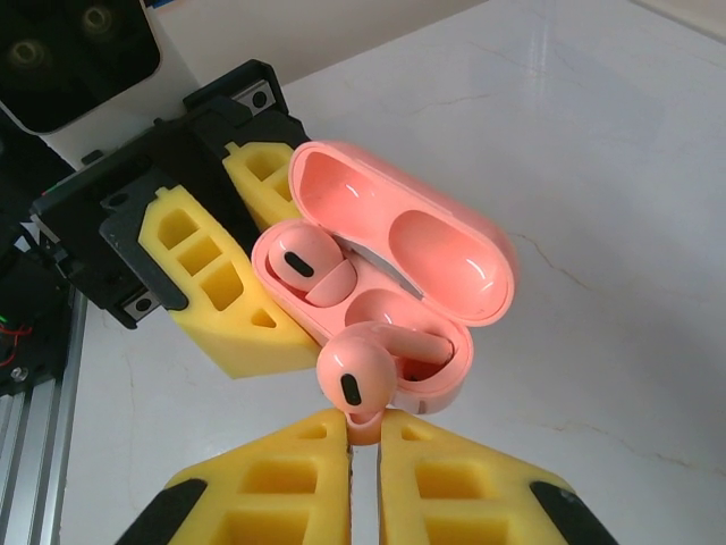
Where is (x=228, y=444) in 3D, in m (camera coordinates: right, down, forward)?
(-0.096, 0.125, 0.322)

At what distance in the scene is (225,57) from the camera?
25.09 inches

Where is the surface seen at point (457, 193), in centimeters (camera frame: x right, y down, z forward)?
(9.0, -7.3, 41.4)

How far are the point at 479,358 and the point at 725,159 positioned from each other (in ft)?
0.886

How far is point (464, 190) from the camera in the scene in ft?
1.362

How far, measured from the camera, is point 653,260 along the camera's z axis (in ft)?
1.069

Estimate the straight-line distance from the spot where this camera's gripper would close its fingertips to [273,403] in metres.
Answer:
0.256

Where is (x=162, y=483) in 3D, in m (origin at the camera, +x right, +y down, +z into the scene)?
(-0.142, 0.151, 0.317)

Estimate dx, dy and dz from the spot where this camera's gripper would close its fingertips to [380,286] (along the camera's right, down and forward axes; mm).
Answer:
(3, -30, 7)

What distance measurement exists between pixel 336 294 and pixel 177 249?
4.9cm

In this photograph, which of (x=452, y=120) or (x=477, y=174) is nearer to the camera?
(x=477, y=174)

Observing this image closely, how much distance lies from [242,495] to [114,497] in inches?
13.15

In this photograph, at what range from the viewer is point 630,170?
1.248 feet

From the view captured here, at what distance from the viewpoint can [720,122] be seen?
389 millimetres

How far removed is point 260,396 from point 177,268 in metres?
0.243

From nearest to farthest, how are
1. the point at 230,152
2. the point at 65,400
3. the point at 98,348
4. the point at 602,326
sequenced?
the point at 230,152, the point at 602,326, the point at 65,400, the point at 98,348

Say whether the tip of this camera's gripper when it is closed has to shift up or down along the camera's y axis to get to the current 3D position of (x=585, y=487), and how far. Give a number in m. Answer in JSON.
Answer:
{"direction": "down", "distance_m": 0.089}

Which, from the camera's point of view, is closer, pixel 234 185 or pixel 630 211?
pixel 234 185

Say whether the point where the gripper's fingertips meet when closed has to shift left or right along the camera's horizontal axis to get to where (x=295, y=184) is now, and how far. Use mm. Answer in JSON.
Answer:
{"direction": "left", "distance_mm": 17}

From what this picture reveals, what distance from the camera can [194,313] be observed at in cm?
11.3

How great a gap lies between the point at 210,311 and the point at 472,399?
0.230 meters

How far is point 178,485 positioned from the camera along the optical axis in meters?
0.061

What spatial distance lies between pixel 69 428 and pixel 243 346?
13.74 inches

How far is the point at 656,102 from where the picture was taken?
1.387 feet

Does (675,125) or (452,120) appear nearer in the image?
(675,125)

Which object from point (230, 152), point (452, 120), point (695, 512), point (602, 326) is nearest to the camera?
point (230, 152)

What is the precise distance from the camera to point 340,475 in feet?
0.213
